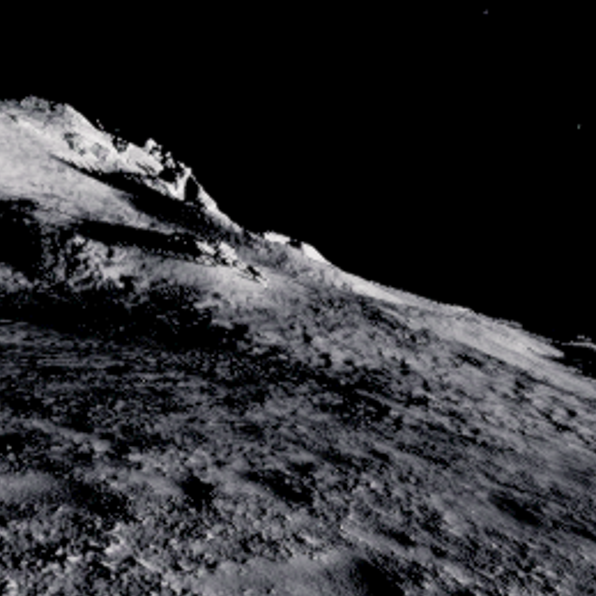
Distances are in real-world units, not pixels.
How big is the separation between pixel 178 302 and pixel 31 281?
6.00 metres

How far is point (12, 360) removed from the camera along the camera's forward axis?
13966mm

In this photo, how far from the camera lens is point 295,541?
20.0ft

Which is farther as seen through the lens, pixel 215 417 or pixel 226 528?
pixel 215 417

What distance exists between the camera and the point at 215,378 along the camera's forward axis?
16.5 metres

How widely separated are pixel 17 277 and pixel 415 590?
30009 millimetres

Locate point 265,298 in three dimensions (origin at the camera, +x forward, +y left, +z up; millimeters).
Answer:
(40116, 1417, -168)

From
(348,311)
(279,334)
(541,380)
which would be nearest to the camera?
(279,334)

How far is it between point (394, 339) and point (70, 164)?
184ft

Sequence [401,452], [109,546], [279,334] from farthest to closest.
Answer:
[279,334]
[401,452]
[109,546]

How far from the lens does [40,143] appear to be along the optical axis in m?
84.8

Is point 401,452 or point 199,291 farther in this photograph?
point 199,291

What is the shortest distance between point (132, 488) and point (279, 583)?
2157 mm

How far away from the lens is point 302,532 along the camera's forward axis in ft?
20.9

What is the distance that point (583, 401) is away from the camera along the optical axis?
1237 inches

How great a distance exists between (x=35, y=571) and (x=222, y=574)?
1.17 metres

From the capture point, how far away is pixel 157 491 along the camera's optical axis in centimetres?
685

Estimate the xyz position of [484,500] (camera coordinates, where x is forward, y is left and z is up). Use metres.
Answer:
(9.00, -2.40, -2.61)

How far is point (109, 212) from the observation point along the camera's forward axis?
224 feet

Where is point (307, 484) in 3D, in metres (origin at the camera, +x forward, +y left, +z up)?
(8.16, -0.15, -2.10)

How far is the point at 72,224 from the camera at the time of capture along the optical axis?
146 ft

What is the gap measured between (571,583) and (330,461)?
3.90 metres
